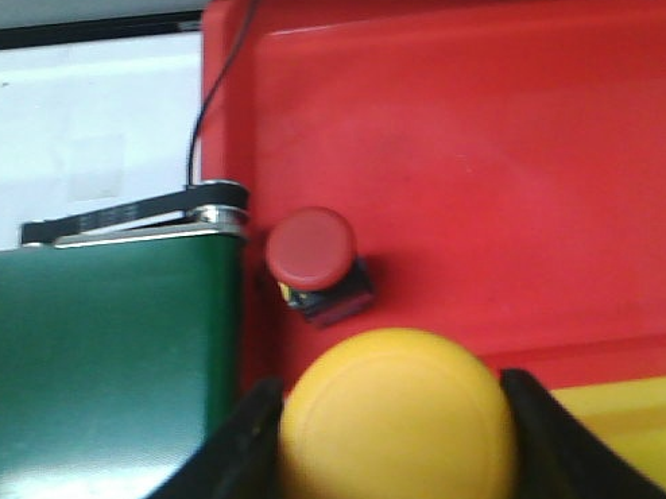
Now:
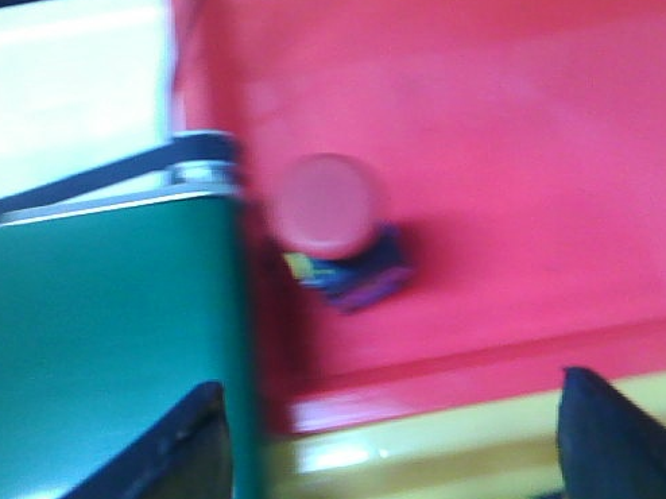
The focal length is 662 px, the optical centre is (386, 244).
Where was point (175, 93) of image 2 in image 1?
[197, 139]
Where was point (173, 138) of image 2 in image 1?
[192, 181]
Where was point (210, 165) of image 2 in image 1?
[221, 205]
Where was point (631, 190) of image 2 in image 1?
[565, 236]
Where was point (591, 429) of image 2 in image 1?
on the gripper
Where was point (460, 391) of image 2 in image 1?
hidden
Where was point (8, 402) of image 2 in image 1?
[55, 386]
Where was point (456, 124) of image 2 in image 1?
[426, 171]
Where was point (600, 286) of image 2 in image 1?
[533, 314]
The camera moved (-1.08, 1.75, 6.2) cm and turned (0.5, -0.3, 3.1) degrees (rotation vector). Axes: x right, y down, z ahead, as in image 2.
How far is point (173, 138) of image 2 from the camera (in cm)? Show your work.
In image 1: (192, 181)
Lens distortion: small
Corrected for the turn = (192, 181) rotated by (-0.5, 0.3, -3.1) degrees = (193, 197)
Parallax in y = 197 − 138 = 59 px
Pixels from centre = 197 − 244 = -47 px
Depth = (focal length × move down − pixels from centre × move ahead) ÷ parallax = (662 × 1.75 − (-47) × 6.2) ÷ 59 = (1158.5 − (-291.4)) ÷ 59 = 1449.9 ÷ 59 = 24.6 cm
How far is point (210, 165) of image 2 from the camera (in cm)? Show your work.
In image 1: (221, 205)
Lens distortion: small
Corrected for the turn = (221, 205) rotated by (-0.5, 0.3, -3.1) degrees = (223, 220)
Parallax in y = 220 − 165 = 55 px
Pixels from centre = 220 − 244 = -24 px
Depth = (focal length × move down − pixels from centre × move ahead) ÷ parallax = (662 × 1.75 − (-24) × 6.2) ÷ 55 = (1158.5 − (-148.8)) ÷ 55 = 1307.3 ÷ 55 = 23.8 cm
